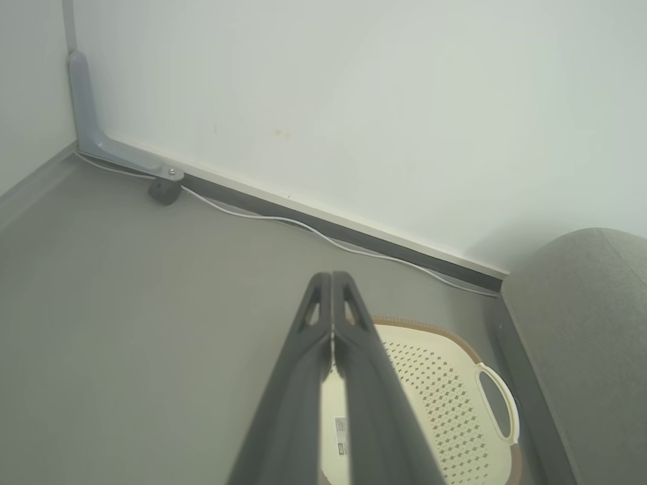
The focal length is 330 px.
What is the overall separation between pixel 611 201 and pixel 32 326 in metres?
1.109

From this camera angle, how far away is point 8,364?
0.429 metres

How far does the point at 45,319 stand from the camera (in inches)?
19.19

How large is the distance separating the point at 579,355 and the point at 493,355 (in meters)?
0.245

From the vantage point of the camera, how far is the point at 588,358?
47.3cm

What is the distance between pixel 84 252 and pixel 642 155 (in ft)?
3.546

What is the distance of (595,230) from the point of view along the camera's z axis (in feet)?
1.930

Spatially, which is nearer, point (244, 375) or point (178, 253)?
point (244, 375)

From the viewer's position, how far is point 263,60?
1.936 feet

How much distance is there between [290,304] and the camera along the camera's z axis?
647mm

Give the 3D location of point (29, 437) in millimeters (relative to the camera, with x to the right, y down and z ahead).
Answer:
(-358, 237, 382)

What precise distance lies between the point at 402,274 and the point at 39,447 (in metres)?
0.719

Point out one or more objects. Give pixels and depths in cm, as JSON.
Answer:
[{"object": "basket", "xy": [437, 398], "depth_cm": 53.5}]

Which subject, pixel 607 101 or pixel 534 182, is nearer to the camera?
pixel 607 101

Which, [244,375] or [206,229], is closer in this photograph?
[244,375]

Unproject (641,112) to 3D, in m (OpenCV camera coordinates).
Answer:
(0.583, -0.240, 0.558)

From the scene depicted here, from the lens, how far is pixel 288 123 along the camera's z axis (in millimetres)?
663

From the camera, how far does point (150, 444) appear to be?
0.414m
